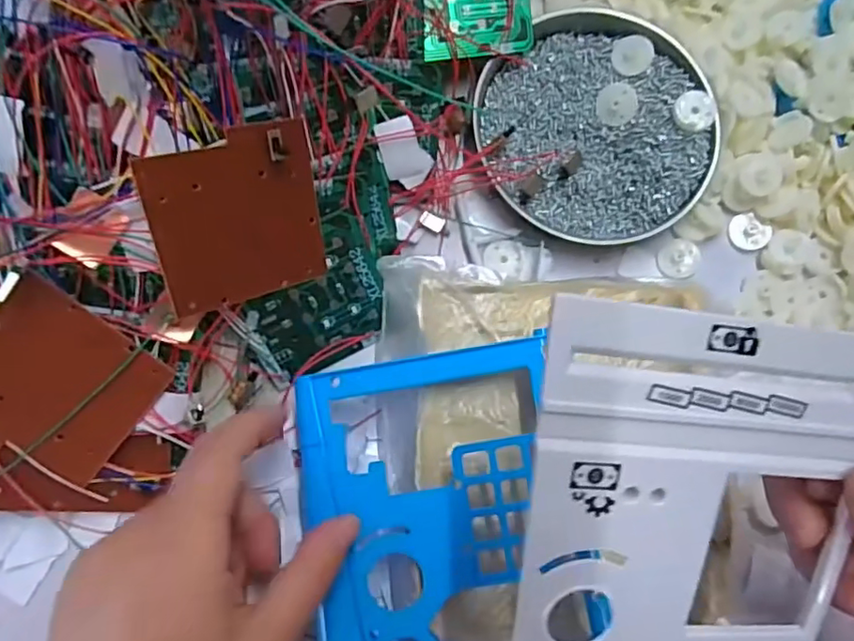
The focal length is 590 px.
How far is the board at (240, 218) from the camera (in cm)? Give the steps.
Opposite edges: (152, 240), (315, 192)
Real size ≈ 7.4 cm
Size in pixels = √((315 − 152)² + (240 − 192)²) = 170 px
Distance = focal length × real size ÷ size in pixels = 590 × 7.4 ÷ 170 = 25.7 cm
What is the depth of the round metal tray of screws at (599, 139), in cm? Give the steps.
Opposite edges: (473, 127), (722, 127)
Real size ≈ 14.1 cm
Size in pixels = 722 − 473 = 249 px
Distance = focal length × real size ÷ size in pixels = 590 × 14.1 ÷ 249 = 33.4 cm
